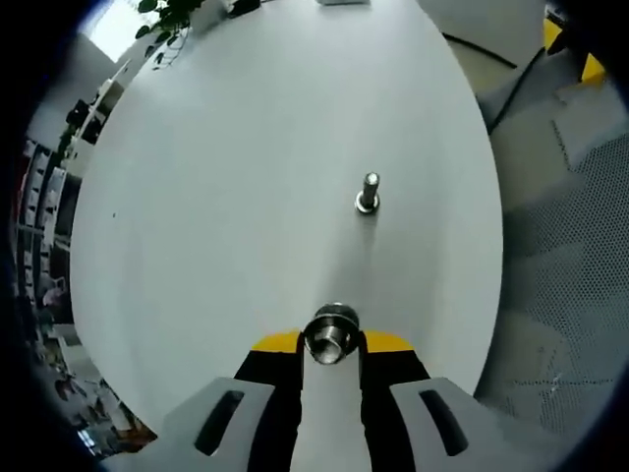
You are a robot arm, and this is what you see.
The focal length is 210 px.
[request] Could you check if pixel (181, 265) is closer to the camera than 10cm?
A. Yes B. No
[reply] B.
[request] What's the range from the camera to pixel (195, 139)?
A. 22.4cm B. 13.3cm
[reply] A.
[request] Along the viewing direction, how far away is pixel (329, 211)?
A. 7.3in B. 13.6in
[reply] A.
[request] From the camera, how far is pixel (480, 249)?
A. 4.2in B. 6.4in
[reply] B.
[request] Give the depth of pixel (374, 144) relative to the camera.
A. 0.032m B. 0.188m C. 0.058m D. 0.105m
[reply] B.
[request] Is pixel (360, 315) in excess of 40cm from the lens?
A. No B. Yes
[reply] A.
